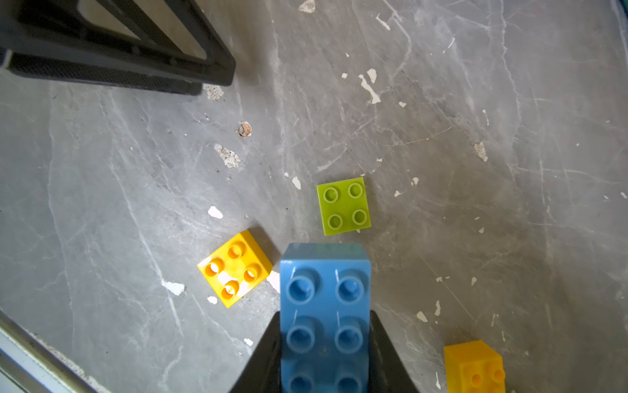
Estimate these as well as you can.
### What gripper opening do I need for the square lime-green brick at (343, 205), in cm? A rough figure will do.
About 3 centimeters.

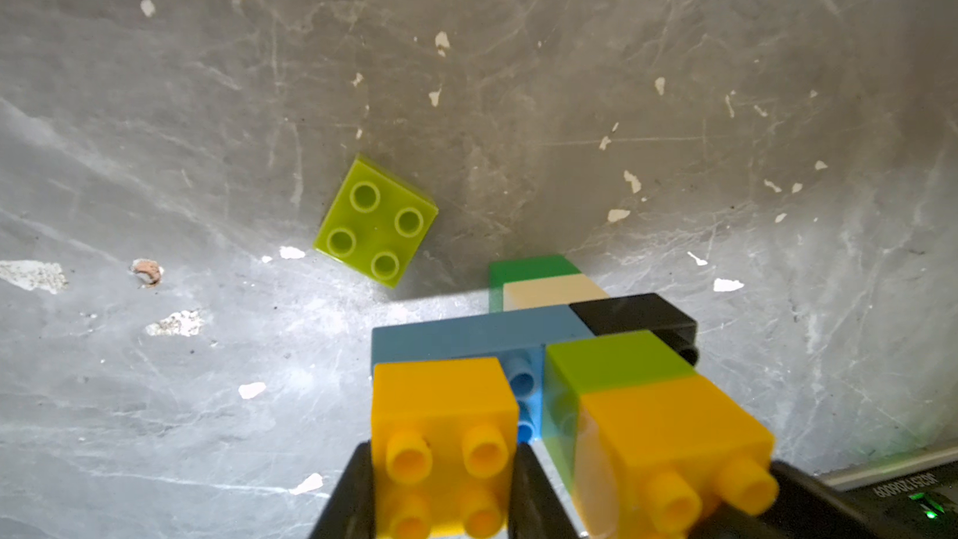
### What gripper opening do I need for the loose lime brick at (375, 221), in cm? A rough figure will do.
About 3 centimeters.

